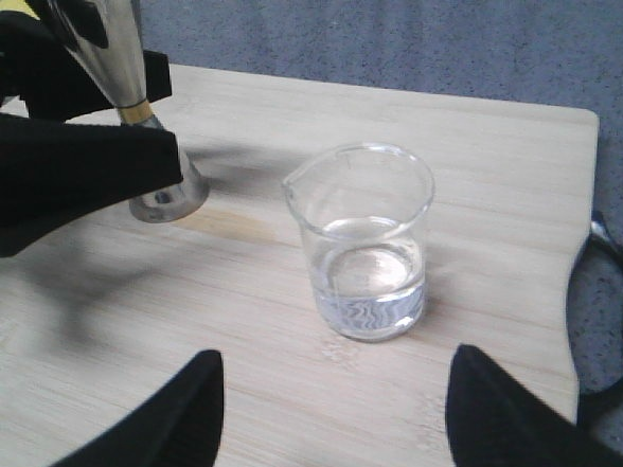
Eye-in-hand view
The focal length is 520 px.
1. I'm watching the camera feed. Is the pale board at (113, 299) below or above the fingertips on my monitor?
In the picture, the pale board at (113, 299) is above the fingertips.
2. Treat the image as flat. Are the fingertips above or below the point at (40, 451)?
In the image, the fingertips are above the point at (40, 451).
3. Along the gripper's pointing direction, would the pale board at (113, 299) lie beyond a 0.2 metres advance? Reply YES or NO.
NO.
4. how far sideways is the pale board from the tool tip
0.098 metres left, roughly.
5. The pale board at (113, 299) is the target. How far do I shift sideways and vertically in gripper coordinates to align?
It's 0.098 metres left and 0.031 metres down.
